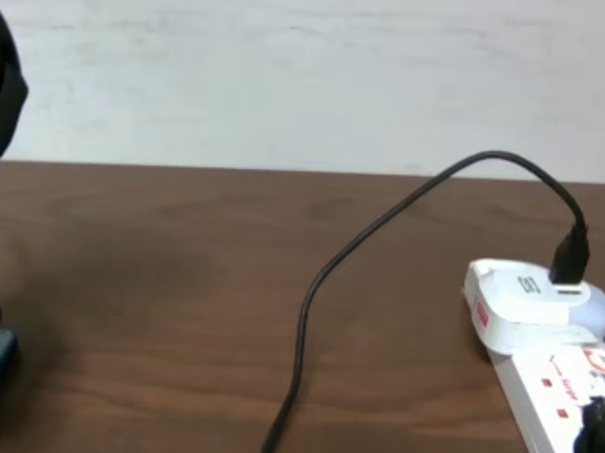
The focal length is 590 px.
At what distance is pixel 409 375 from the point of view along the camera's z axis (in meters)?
0.36

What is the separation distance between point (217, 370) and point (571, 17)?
0.45 metres

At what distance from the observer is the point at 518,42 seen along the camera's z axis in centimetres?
56.6

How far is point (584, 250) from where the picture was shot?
337mm

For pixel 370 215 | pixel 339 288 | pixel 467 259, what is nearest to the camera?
pixel 339 288

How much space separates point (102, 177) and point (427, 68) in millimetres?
334

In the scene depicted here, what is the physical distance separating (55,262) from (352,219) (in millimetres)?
255

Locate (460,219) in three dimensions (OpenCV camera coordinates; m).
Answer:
(0.141, -0.006, 0.548)

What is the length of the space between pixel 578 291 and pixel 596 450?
27.3 cm

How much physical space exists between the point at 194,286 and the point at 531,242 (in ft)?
0.95

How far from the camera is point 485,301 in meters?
0.34

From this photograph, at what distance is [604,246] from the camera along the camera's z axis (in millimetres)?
522

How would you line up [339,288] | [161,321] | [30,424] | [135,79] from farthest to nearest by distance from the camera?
[135,79] > [339,288] > [161,321] > [30,424]

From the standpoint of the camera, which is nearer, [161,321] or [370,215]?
[161,321]

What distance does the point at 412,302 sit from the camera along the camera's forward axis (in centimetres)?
42.8

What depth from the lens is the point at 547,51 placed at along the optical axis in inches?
22.49

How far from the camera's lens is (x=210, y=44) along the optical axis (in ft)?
1.86

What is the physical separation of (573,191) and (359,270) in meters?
0.29

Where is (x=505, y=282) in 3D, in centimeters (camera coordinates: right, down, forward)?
(11.6, 3.3, 34.7)

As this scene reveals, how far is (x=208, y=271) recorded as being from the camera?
44.6 cm

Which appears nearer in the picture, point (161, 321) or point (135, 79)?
point (161, 321)

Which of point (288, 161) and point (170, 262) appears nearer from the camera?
point (170, 262)

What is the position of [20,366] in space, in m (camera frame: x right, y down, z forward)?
(-0.172, 0.086, 0.344)
